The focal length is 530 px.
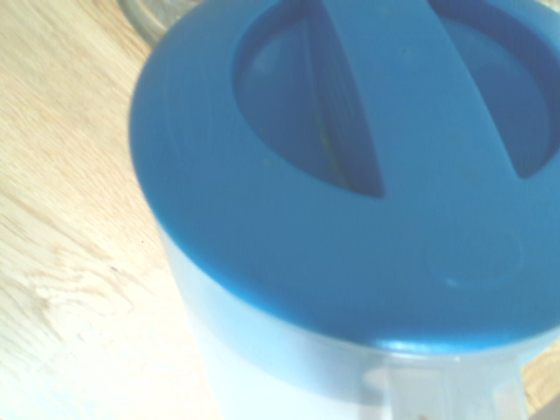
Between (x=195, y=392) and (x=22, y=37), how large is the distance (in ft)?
1.058

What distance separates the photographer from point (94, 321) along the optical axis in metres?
0.419

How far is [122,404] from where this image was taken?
1.525ft

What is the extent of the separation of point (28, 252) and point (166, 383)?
0.170 meters

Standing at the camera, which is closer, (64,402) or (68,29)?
(68,29)

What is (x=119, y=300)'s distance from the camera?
41.6 cm

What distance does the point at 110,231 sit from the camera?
387 millimetres

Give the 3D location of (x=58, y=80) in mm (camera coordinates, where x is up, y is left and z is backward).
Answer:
(77, 138, -332)

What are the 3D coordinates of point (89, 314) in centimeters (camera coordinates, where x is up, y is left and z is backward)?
(-8.5, 14.8, -41.5)

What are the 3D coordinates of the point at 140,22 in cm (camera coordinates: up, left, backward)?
(11.2, 8.6, -32.9)

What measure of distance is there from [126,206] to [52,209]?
0.158 ft

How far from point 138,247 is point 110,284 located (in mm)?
38

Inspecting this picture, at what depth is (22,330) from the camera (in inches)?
15.95

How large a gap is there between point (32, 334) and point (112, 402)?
0.098m

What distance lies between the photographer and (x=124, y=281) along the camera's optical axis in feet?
1.342

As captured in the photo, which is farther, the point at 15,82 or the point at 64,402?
the point at 64,402

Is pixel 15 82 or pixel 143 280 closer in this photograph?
pixel 15 82

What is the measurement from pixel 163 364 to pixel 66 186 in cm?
18.0

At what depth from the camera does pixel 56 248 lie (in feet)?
1.255

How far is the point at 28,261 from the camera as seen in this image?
381mm

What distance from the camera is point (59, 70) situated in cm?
33.0
